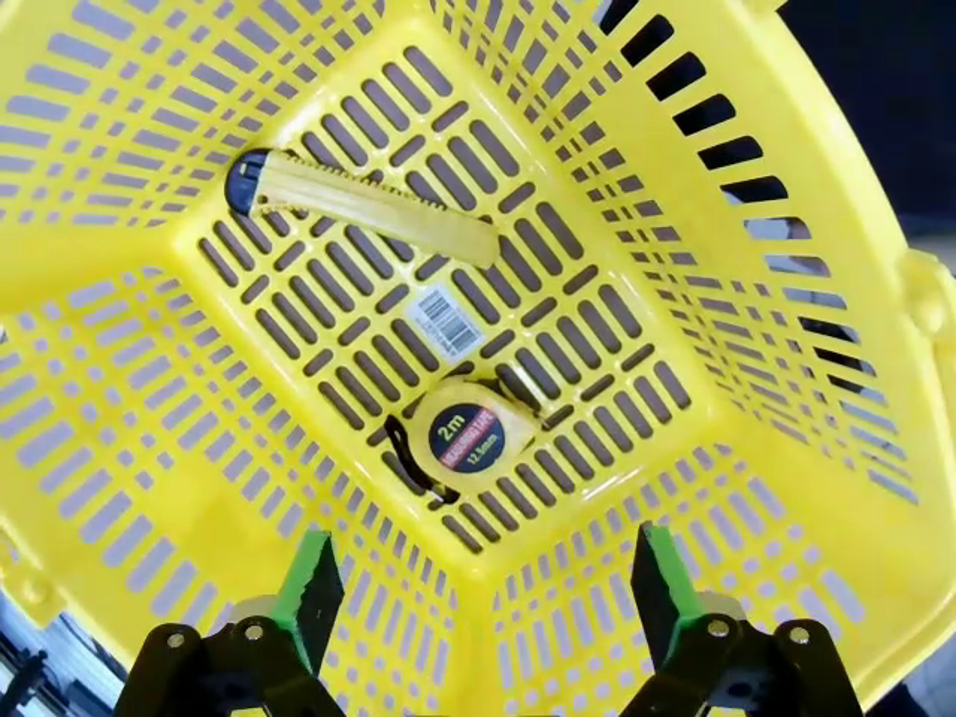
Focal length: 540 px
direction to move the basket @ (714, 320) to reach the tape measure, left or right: left
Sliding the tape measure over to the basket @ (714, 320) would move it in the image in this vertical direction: up.
